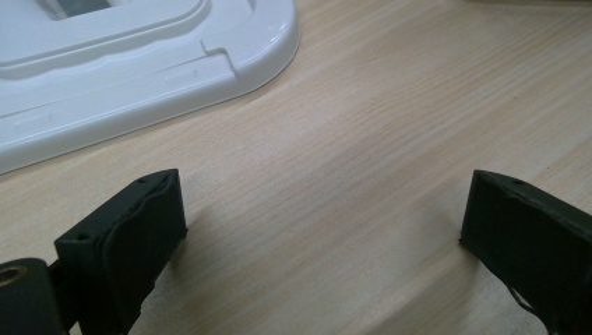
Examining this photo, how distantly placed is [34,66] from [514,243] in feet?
0.559

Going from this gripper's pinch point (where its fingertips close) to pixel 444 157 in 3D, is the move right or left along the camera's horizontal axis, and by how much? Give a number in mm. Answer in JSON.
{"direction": "right", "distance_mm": 44}

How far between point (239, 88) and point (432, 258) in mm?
92

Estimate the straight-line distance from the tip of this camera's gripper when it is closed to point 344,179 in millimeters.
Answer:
9

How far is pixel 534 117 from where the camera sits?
11.8cm

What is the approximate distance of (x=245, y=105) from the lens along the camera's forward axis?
0.121 m

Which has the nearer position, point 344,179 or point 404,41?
point 344,179

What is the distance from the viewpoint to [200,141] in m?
0.113

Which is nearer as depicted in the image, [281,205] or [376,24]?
[281,205]

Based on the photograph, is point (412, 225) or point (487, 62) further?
point (487, 62)

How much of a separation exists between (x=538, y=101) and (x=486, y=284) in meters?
0.080

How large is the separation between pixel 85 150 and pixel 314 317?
101mm

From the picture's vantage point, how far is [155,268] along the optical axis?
0.235ft

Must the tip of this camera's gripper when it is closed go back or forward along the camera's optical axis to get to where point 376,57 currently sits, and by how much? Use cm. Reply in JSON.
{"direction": "forward", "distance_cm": 2.0}

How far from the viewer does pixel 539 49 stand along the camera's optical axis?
5.28 inches

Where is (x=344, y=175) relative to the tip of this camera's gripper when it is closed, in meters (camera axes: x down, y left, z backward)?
(-0.004, -0.007, 0.005)

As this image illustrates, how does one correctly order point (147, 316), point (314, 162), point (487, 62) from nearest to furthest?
point (147, 316) → point (314, 162) → point (487, 62)

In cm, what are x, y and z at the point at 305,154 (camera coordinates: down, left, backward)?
(-0.5, -0.4, -11.1)

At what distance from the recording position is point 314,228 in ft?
0.323

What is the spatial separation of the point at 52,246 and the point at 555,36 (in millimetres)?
218

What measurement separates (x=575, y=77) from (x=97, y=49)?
19.9cm

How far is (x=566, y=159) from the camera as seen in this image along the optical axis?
0.109m

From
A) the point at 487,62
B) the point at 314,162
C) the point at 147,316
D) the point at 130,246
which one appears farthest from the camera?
the point at 487,62

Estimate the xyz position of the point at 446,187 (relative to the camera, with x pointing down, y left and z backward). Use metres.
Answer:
(0.007, -0.053, -0.105)

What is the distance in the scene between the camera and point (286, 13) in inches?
4.93

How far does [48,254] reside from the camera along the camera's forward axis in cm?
9.5

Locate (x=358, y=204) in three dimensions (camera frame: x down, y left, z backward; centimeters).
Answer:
(1.3, -2.1, -10.2)
